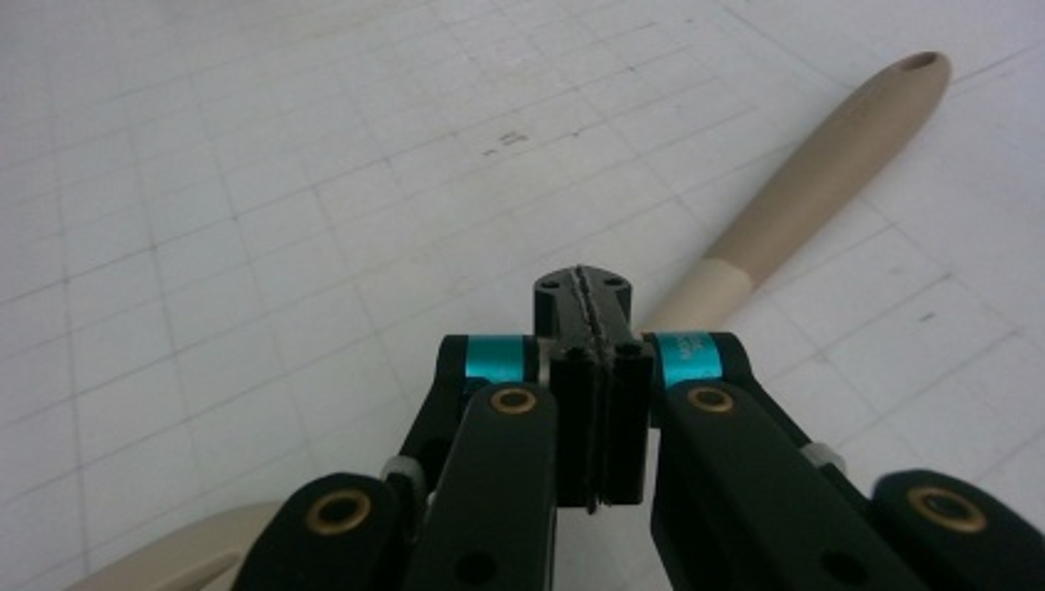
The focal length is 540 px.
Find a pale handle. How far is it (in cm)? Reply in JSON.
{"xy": [873, 124], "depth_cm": 15.6}
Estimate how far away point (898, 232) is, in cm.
15.2
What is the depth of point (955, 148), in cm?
16.9
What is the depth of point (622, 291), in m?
0.086
